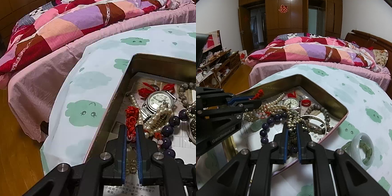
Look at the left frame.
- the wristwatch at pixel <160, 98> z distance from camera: 16.3cm
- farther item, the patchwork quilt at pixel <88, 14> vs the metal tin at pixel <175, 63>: the patchwork quilt
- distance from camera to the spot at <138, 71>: 21.2cm
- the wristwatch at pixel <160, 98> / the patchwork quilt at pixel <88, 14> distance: 78.4cm
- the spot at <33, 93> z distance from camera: 69.6cm
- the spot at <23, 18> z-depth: 139.8cm
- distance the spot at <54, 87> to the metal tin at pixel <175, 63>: 67.7cm
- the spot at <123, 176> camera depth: 6.8cm
